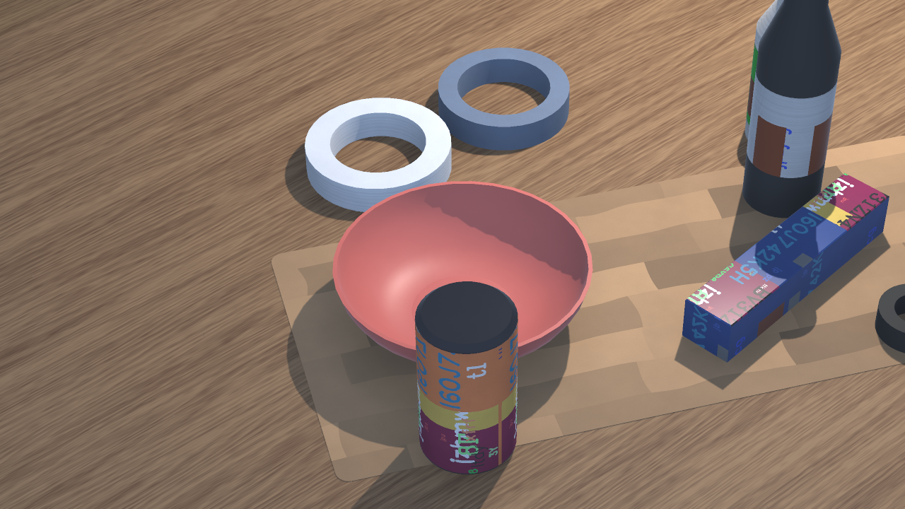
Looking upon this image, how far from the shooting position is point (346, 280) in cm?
137.7

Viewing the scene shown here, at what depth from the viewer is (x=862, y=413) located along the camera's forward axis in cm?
131.9

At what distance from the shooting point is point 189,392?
4.409ft

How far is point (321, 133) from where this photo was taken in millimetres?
1521

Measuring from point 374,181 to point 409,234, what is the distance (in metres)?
0.067

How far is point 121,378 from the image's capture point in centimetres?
135.5

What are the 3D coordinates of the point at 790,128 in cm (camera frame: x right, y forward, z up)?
(25.0, 141.5, 9.3)

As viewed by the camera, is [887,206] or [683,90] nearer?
[887,206]

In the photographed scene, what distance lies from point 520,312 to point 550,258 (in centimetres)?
4.9

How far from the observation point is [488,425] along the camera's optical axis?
1249 millimetres

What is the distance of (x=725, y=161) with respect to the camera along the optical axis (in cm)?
152.6

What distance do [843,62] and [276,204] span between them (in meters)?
0.501

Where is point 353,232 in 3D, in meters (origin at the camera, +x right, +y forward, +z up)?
(-0.072, 1.398, 0.016)

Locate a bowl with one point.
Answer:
[458, 248]

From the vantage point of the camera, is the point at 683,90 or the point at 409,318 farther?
the point at 683,90

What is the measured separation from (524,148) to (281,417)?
34.3 cm

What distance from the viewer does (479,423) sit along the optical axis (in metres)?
1.245

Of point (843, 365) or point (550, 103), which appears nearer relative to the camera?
point (843, 365)
